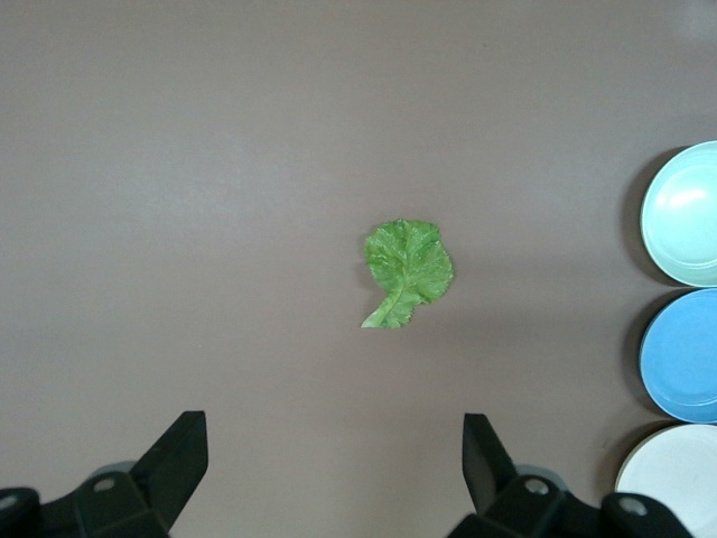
[request] How far off is the spot at pixel (359, 145) from whoever took this picture (inches)?
[reply] Roughly 23 inches from the viewpoint.
[request] Which of the spot at pixel (588, 373) and the spot at pixel (128, 518) is at the greater distance from the camera?
[reply] The spot at pixel (588, 373).
[request] For this image, determine the depth of the spot at pixel (573, 361). (in inches)
[reply] I'd say 25 inches.
[request] Depth reading at the spot at pixel (82, 114) (inches)?
[reply] It's 23 inches away.
[request] i need the depth for the spot at pixel (163, 327)
(in inches)
[reply] 24 inches from the camera.
[request] Depth of the spot at pixel (85, 201) from the viewer (inches)?
[reply] I'd say 23 inches.
